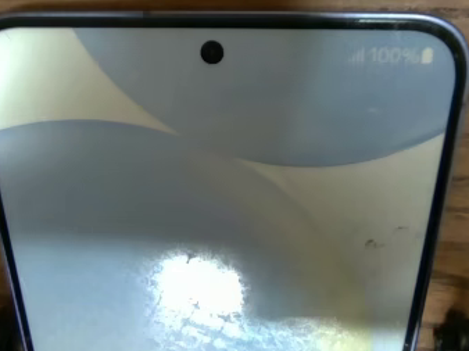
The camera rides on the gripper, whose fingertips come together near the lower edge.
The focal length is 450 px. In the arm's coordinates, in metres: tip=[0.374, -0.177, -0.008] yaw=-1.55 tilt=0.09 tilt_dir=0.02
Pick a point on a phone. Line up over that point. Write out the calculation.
Phone: at (218, 144)
Going straight down, the gripper lands at: (228, 338)
Error right in the picture ~ -0.002 m
Error up in the picture ~ 0.044 m
Picture right, in the arm's axes = (cos(yaw), sin(yaw)) = (cos(-1.55), sin(-1.55)) = (0.021, -1.000)
Picture up, in the arm's axes = (-sin(yaw), cos(yaw)) = (1.000, 0.021)
Move = error right * picture right + error up * picture up = -0.002 * (0.021, -1.000) + 0.044 * (1.000, 0.021) = (0.044, 0.003) m
Target = tip + move = (0.374, -0.177) + (0.044, 0.003) = (0.418, -0.174) m
Distance to move = sqrt(0.044**2 + 0.003**2) = 0.044 m
Lined up to begin with (within 0.02 m)? 0.044 >= 0.02, so no
